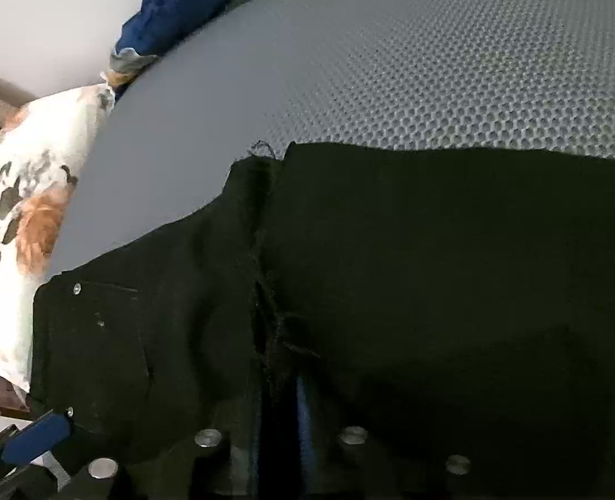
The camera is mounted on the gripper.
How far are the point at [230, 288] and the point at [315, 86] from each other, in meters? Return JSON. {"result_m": 0.138}
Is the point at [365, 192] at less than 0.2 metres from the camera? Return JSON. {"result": true}
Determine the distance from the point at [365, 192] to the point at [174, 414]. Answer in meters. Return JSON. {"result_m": 0.148}
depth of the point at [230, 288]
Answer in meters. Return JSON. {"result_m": 0.166}
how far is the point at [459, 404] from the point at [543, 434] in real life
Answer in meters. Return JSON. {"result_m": 0.032}
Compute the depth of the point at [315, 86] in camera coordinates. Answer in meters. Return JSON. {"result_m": 0.205}
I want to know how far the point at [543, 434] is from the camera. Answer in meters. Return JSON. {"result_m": 0.076}
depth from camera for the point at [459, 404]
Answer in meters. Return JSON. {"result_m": 0.094}
